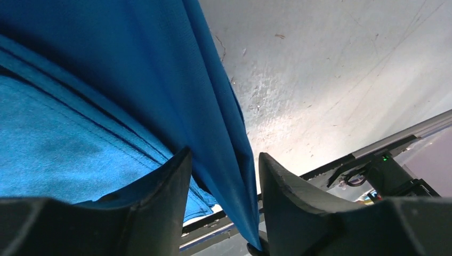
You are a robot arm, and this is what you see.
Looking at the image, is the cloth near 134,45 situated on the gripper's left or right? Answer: left
